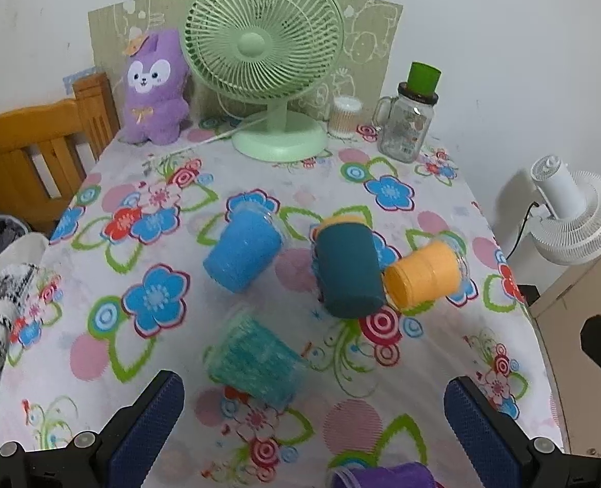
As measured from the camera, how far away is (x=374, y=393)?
0.28 metres

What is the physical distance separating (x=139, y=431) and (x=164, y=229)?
366 mm

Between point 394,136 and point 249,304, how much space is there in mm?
390

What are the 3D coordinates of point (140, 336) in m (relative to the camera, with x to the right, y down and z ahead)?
(-0.175, 0.095, 0.300)

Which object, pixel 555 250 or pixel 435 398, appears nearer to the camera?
pixel 435 398

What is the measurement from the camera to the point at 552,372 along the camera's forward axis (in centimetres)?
102.2

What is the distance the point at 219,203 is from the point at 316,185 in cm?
15.1

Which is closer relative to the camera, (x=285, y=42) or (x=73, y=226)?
(x=285, y=42)

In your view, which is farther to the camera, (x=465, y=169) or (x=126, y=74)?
(x=465, y=169)

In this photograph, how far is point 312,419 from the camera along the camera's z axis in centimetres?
26.1

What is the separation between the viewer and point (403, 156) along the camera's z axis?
0.54m

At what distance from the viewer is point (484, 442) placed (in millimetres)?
68

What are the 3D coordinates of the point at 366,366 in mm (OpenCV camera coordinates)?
(68, 125, 300)

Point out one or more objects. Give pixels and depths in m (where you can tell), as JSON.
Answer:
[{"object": "cotton swab jar", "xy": [346, 116], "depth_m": 0.553}, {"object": "purple plush toy", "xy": [154, 87], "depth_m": 0.466}, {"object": "wooden chair", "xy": [26, 156]}, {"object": "orange cup", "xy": [421, 275], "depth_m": 0.318}, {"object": "dark teal cup", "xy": [350, 270], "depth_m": 0.316}, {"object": "clear teal cup", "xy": [254, 366]}]

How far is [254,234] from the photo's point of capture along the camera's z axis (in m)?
0.33

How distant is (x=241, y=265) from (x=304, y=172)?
0.24 m

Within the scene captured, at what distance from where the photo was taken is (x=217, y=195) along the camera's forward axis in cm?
45.3

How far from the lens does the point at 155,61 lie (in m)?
0.45
